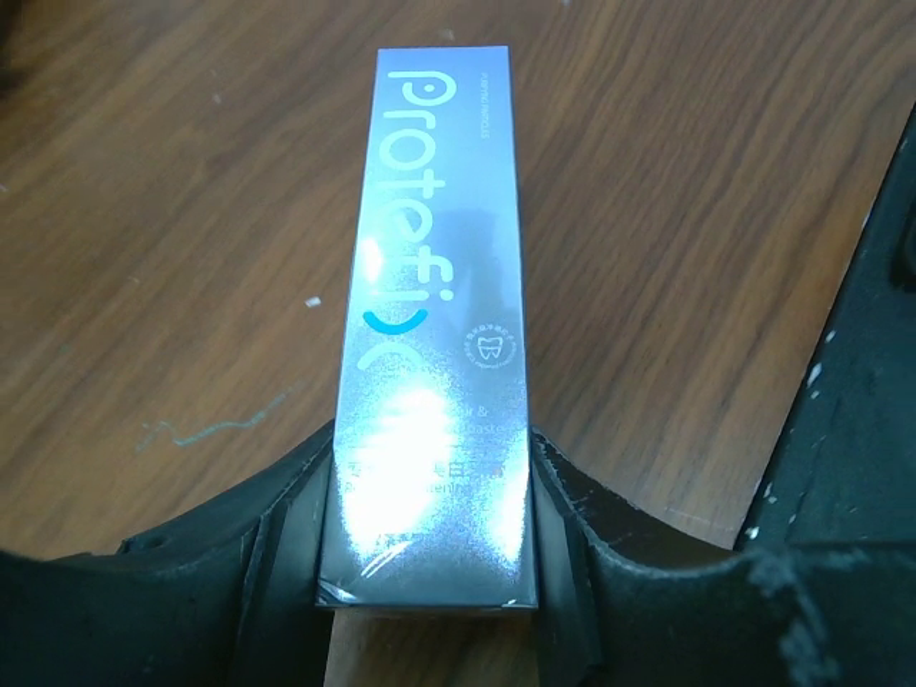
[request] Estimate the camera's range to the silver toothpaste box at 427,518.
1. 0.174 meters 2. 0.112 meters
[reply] 2. 0.112 meters
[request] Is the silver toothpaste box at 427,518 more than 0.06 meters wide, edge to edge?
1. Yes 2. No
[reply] 2. No
